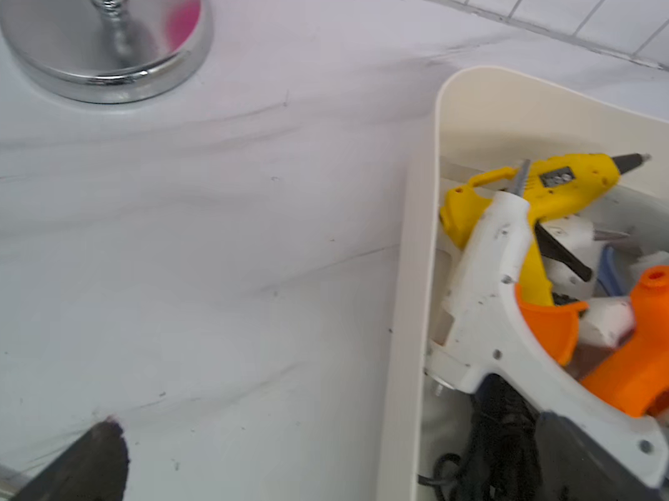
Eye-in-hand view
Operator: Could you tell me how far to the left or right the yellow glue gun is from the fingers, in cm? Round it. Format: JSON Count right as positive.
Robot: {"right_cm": 15}
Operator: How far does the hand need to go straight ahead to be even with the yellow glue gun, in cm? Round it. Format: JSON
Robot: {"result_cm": 17}
